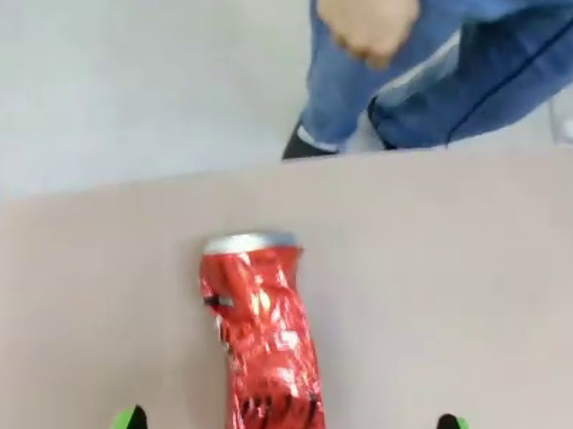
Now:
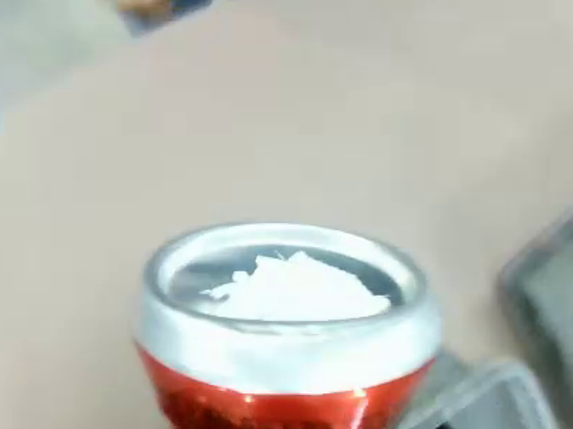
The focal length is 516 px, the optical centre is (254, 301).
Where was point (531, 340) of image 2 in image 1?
out of view
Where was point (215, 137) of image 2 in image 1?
[452, 333]
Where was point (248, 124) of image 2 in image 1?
[490, 331]
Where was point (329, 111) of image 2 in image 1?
[566, 345]
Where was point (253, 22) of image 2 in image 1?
[540, 202]
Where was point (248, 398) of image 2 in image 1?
moved
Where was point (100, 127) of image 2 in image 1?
[331, 261]
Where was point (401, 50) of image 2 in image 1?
out of view
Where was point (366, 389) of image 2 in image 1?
moved
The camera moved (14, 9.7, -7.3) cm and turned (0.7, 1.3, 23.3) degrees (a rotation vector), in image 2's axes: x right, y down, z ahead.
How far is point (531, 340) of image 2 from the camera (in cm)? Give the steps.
In image 1: out of view, so can't triangulate
Depth ≈ 39.1 cm
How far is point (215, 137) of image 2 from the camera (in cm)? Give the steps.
In image 1: (452, 333)
Lens distortion: too large to triangulate
Depth ≈ 37.0 cm
